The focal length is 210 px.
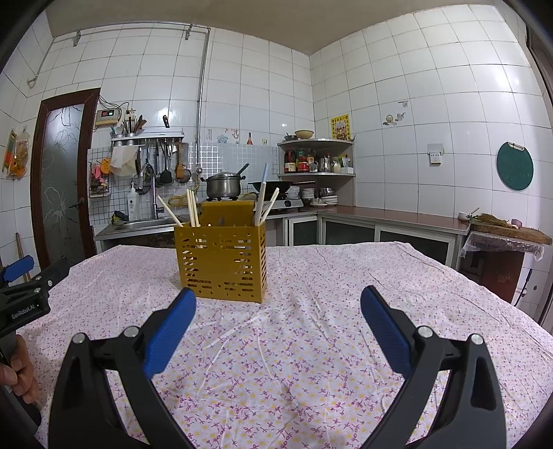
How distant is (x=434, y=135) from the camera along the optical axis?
121.5cm

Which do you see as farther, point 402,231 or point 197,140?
point 197,140

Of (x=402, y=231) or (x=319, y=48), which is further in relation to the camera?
(x=319, y=48)

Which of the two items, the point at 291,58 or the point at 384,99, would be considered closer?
the point at 384,99

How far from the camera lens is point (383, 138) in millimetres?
1610

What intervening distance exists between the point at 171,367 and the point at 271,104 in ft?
7.414

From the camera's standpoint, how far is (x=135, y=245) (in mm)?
1002

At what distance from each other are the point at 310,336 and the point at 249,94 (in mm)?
2126

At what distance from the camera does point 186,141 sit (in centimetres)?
153.4

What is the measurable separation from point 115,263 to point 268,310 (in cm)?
47.5

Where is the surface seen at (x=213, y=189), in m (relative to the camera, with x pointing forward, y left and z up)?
(1.387, 0.435, 0.255)

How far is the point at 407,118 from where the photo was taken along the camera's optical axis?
4.504 ft

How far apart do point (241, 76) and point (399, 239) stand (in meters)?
1.977

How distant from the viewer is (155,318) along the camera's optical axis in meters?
0.073

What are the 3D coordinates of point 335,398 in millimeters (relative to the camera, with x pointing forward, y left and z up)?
(147, -55, -161)

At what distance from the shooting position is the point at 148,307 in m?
0.296

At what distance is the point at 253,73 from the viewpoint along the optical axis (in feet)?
5.783
